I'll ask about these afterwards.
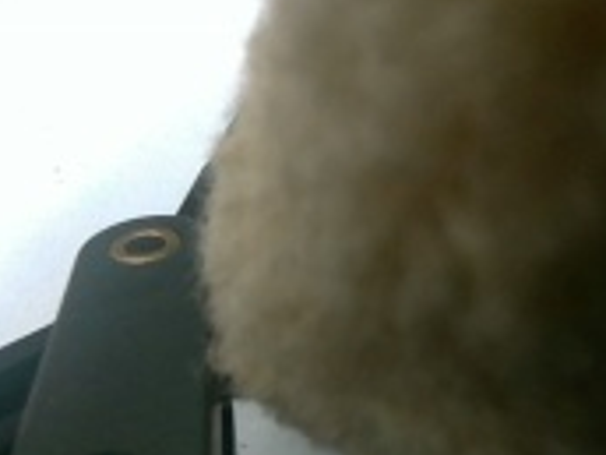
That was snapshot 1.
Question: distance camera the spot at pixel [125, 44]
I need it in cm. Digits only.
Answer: 13.6

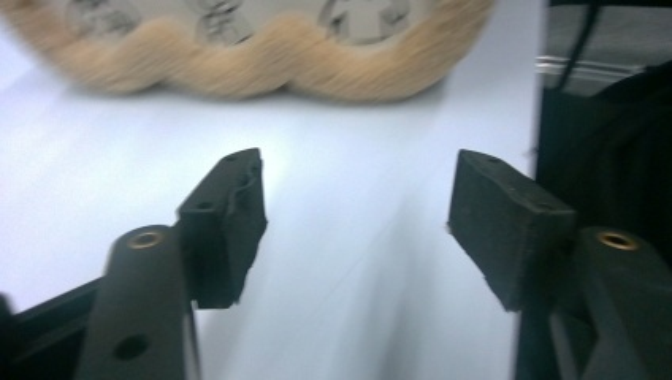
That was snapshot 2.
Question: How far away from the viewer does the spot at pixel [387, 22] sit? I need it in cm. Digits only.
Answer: 19.7

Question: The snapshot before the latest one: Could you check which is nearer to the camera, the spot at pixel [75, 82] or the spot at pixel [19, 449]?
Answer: spot at pixel [19, 449]

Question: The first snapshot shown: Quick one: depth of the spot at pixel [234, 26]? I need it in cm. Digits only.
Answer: 13.6

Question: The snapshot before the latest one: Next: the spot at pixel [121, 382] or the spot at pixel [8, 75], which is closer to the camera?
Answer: spot at pixel [121, 382]

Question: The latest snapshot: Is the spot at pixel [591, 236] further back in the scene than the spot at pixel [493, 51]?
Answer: No

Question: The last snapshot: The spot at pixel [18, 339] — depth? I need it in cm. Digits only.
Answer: 6.3

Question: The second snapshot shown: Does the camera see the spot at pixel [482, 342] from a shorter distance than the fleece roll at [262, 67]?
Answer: Yes

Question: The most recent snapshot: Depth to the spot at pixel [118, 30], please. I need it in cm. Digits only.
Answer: 21.4

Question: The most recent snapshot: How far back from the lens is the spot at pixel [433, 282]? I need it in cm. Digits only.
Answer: 14.4

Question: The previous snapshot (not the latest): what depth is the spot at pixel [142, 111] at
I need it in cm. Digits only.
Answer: 12.7

